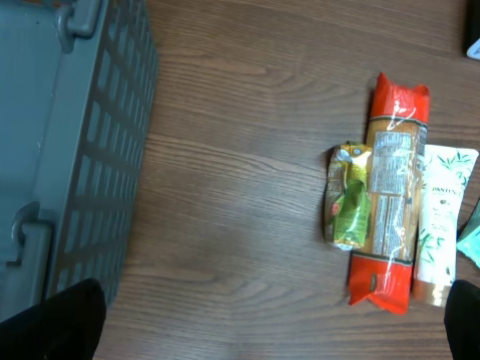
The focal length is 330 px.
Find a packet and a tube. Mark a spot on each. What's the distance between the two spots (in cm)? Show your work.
Packet: at (345, 194), depth: about 39.7 cm
Tube: at (448, 165), depth: about 43.9 cm
Difference across the image: about 15.4 cm
Depth difference = 43.9 - 39.7 = 4.2 cm
Total distance = sqrt(difference across the image^2 + depth difference^2) = sqrt(15.4^2 + 4.2^2) = 16.0 cm
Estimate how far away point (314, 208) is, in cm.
44.2
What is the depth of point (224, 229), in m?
0.427
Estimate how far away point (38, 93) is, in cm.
39.8
